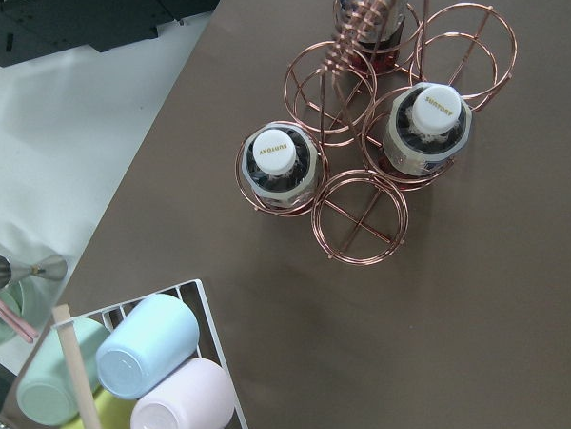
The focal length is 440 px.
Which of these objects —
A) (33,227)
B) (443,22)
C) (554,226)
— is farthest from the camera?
(33,227)

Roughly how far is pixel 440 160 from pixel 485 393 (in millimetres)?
294

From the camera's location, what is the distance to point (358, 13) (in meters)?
0.270

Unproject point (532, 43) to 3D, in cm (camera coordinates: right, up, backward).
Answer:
(28.2, 19.5, -50.2)

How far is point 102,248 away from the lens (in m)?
0.585

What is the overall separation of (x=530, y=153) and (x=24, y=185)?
77.2cm

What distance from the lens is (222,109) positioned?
566mm

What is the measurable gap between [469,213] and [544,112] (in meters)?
0.140

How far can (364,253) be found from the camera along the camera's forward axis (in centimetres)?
52.3

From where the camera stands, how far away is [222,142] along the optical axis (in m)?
0.563

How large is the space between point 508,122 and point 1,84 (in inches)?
32.57

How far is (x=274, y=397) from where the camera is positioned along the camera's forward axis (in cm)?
53.3

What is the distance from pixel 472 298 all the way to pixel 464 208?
10.2cm

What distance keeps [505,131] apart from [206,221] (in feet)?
1.212

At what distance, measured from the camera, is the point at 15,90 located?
78.5 centimetres

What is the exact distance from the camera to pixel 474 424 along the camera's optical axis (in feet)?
1.609

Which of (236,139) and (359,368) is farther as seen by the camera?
(236,139)

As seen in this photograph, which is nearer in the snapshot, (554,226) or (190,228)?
(554,226)

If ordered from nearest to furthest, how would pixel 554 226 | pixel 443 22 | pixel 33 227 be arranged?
1. pixel 554 226
2. pixel 443 22
3. pixel 33 227

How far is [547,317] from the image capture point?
0.483 meters

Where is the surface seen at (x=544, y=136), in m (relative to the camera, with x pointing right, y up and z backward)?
(0.291, 0.087, -0.494)

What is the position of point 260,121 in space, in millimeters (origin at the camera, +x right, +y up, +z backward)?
(-32, 117, -556)

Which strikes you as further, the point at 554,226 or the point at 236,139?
the point at 236,139
